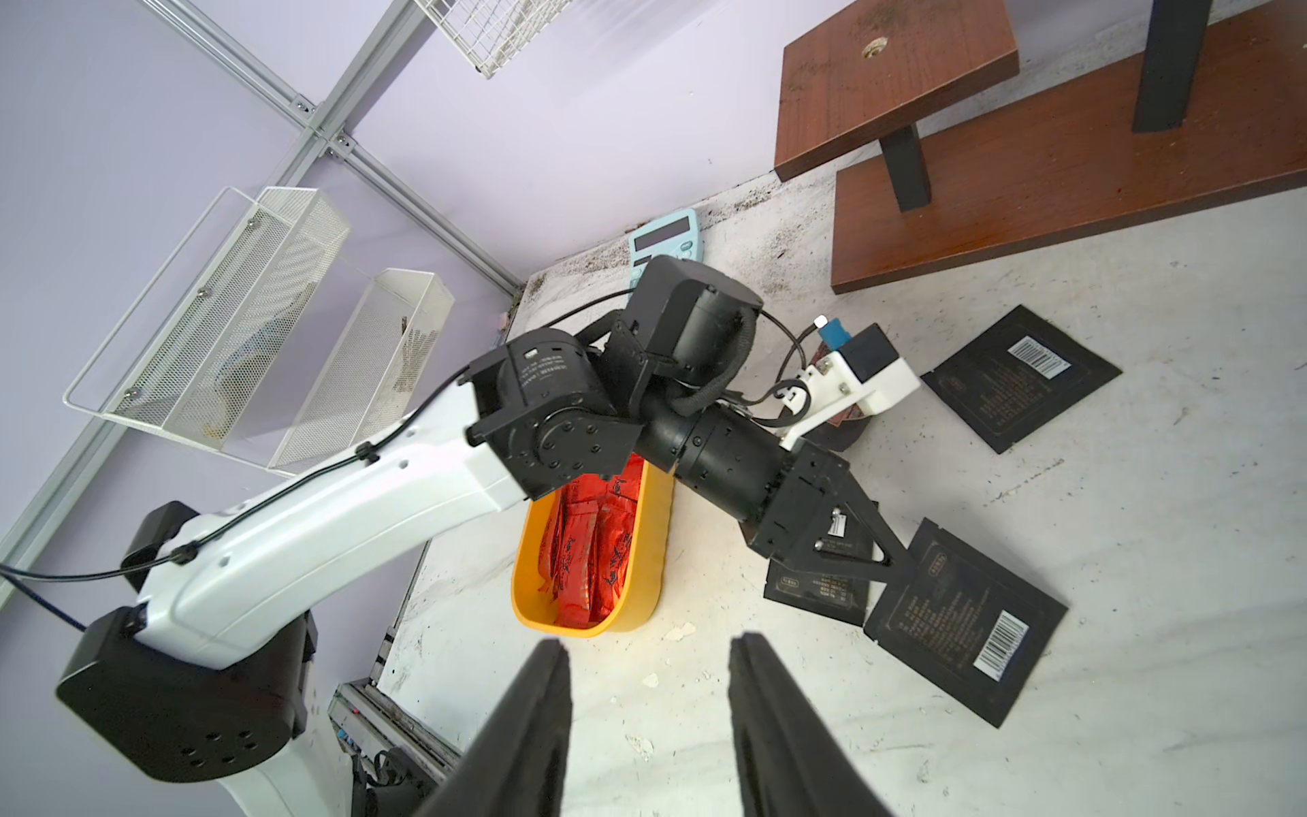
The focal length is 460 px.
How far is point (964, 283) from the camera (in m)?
0.393
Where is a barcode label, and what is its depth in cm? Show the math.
Location: (1009, 628)
Endpoints: (985, 673), (1016, 617)
Size in the image = √((1016 - 985)² + (673 - 617)²) = 64 px
Physical size ≈ 3.7 cm
Distance = focal length · physical size / size in the image = 460 · 3.7 / 64 = 26.6 cm
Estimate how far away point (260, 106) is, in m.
0.680
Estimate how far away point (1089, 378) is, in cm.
30.9
